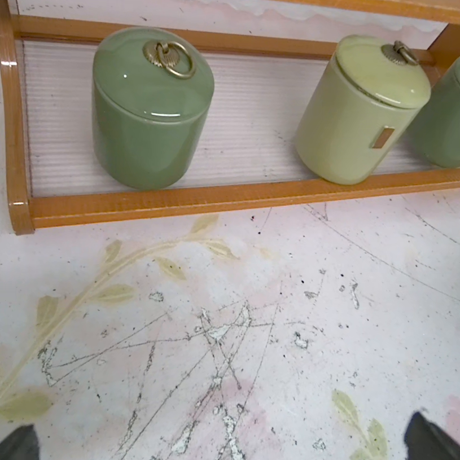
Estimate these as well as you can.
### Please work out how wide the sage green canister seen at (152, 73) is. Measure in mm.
69 millimeters or so.

